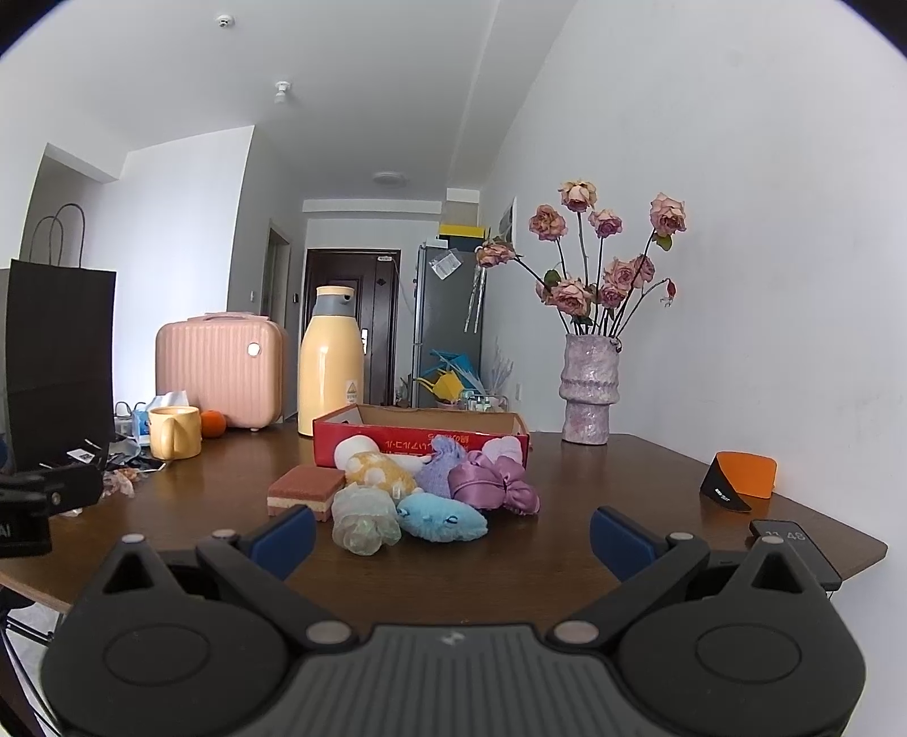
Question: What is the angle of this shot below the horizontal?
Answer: Roughly 2 deg.

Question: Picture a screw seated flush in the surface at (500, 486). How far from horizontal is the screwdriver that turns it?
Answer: Roughly 34 deg.

